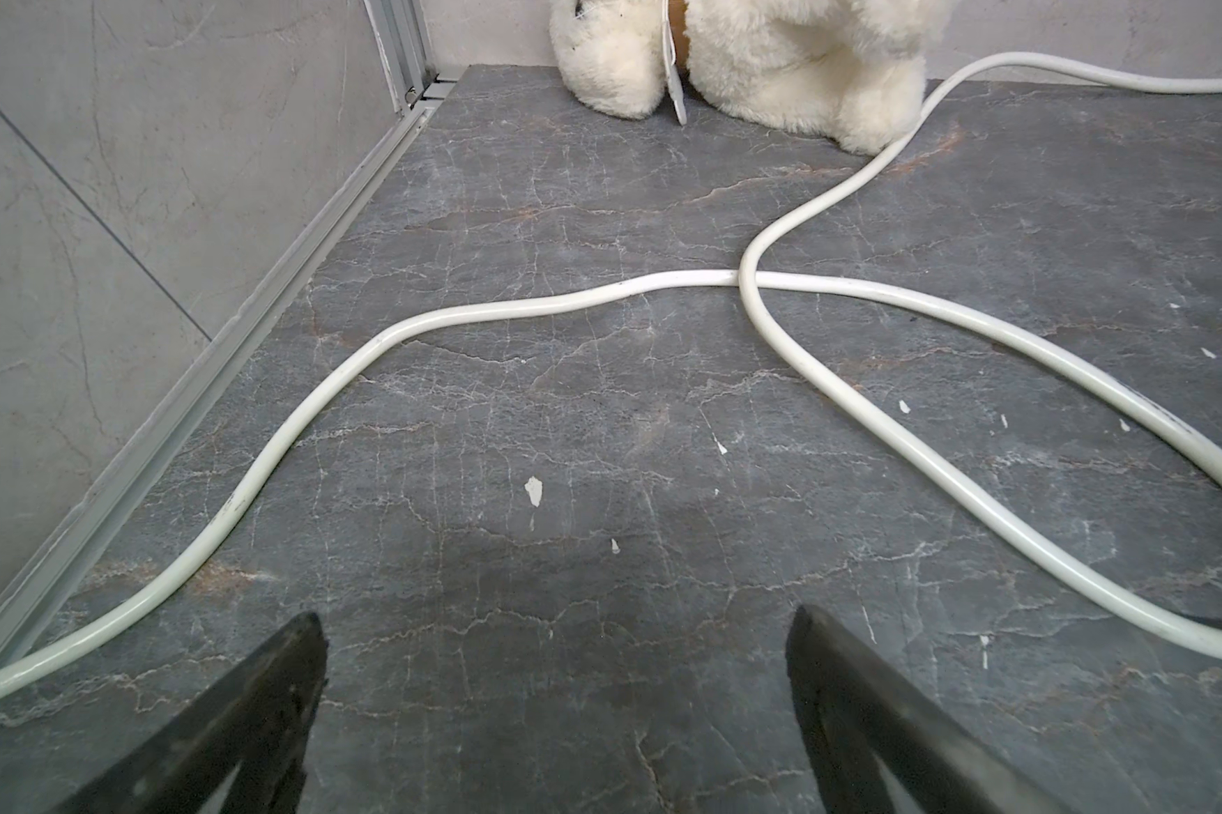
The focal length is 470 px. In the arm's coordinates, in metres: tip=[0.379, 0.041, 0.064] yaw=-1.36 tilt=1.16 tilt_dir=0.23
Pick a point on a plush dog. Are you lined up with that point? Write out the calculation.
Plush dog: pixel (806, 51)
Going straight down, the gripper lands at: (568, 685)
Gap right in the image ≈ 0.138 m
Gap up in the image ≈ 0.266 m
Image right, in the arm's axes = (cos(yaw), sin(yaw)) = (cos(-1.36), sin(-1.36)) = (0.209, -0.978)
Image up, in the arm's axes = (-sin(yaw), cos(yaw)) = (0.978, 0.209)
Move = gap right × image right + gap up × image up = 0.138 × (0.209, -0.978) + 0.266 × (0.978, 0.209) = (0.289, -0.079) m
Goal = tip + move = (0.379, 0.041) + (0.289, -0.079) = (0.668, -0.038) m
Distance to move = √(0.289² + (-0.079)²) = 0.300 m
Lined up (within 0.02 m)? 0.300 ≥ 0.02, so no
